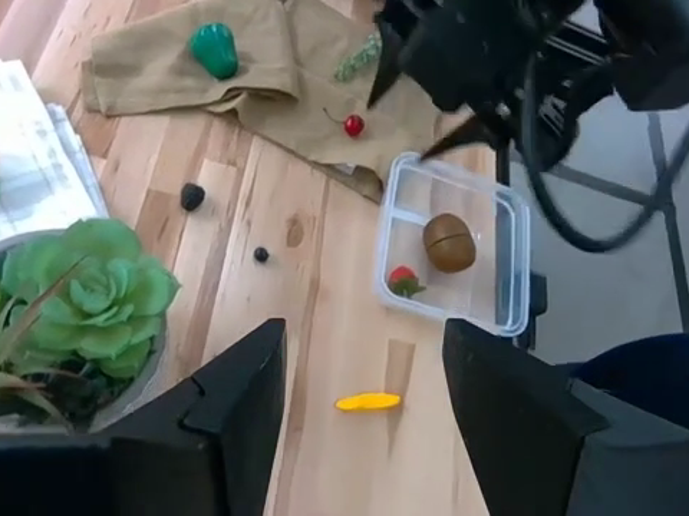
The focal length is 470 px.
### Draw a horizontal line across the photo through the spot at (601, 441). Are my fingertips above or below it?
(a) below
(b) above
(b) above

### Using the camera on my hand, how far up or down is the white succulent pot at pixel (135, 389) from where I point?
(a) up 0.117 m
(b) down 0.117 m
(b) down 0.117 m

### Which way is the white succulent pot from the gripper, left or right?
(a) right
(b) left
(b) left

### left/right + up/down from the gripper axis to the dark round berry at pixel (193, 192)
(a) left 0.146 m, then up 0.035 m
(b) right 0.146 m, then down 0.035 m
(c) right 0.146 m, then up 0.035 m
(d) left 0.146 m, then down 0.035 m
(d) left 0.146 m, then down 0.035 m

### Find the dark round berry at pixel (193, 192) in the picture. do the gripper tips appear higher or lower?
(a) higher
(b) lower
(b) lower

